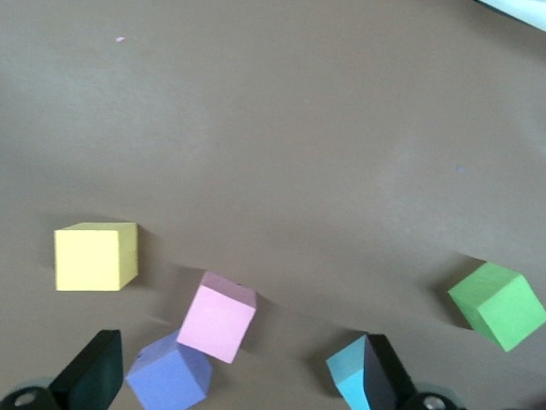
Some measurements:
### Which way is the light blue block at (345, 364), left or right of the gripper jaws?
Right, that's it.

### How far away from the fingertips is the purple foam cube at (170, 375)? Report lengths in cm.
Estimated at 28.4 cm.

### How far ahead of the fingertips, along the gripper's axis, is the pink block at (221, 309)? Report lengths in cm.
24.1 cm or so.

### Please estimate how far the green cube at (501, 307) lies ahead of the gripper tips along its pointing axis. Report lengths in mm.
It's 257 mm.

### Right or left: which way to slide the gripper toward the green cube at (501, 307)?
Right, judging by the image.

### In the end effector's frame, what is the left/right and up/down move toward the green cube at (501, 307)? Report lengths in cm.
The in-plane displacement from the gripper axis to the green cube at (501, 307) amounts to 25.2 cm to the right and 7.3 cm down.

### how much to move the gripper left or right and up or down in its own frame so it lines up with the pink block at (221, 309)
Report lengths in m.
It's 0.037 m to the left and 0.069 m down in the gripper's frame.

